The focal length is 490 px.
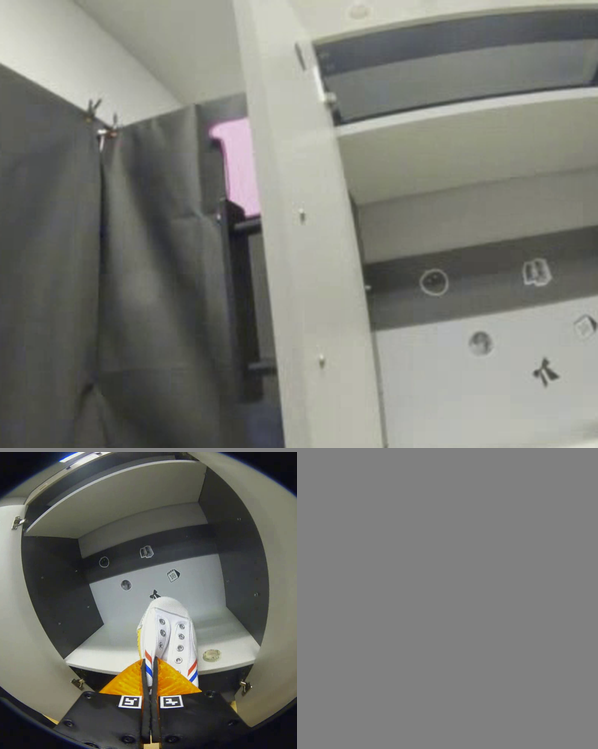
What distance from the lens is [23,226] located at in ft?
3.284

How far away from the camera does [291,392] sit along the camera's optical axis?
23.2cm

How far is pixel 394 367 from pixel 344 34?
2.091 ft

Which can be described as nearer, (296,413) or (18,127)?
(296,413)

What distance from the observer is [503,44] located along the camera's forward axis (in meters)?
0.805

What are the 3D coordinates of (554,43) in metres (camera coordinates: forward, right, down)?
(0.785, 0.496, -0.411)

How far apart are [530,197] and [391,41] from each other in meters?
0.392

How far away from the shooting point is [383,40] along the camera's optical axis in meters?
0.803

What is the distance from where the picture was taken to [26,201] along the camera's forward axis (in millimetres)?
1044

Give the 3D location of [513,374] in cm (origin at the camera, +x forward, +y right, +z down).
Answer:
(68.4, 34.9, 25.6)

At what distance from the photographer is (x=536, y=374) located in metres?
0.673

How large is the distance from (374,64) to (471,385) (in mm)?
659

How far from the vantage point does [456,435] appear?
0.669 metres

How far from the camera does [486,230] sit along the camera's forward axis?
2.620ft

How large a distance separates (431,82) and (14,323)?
1021 millimetres

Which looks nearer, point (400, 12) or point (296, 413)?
point (296, 413)

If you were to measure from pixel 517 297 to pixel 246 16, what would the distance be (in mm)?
637

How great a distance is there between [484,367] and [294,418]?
1.916 ft

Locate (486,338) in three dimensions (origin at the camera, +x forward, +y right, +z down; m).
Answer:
(0.725, 0.309, 0.198)

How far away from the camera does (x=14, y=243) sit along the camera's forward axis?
0.953 metres

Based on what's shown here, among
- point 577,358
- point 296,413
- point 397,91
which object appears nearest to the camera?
point 296,413

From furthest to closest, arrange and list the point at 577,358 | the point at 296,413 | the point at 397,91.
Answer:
the point at 397,91
the point at 577,358
the point at 296,413

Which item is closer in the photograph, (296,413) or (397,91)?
(296,413)
